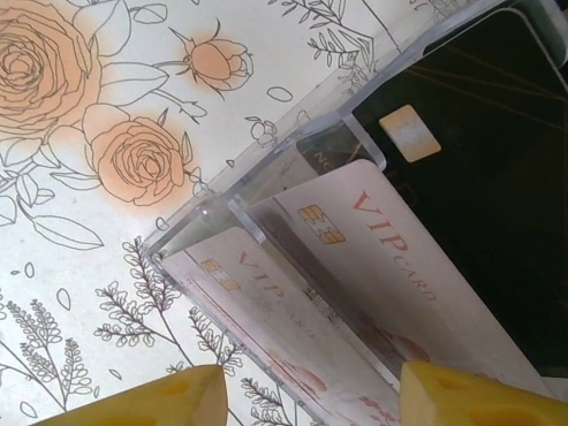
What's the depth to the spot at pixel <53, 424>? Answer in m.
That's 0.070 m.
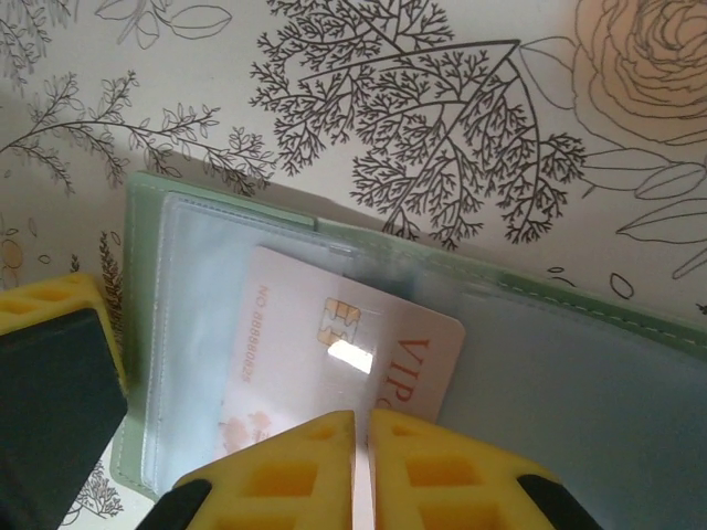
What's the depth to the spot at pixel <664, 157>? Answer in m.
That's 0.078 m.
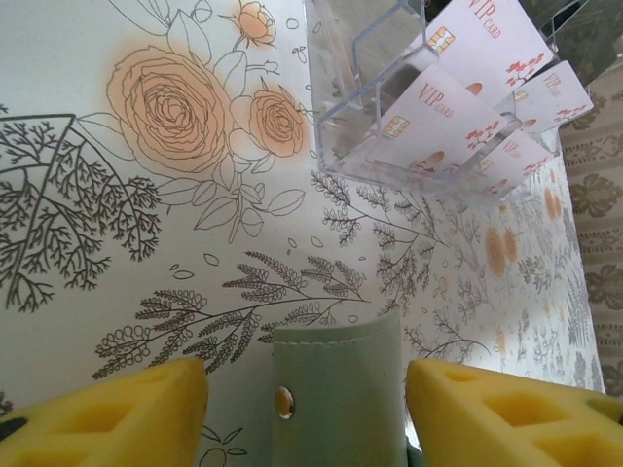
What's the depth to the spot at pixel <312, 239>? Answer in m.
That's 0.150 m.
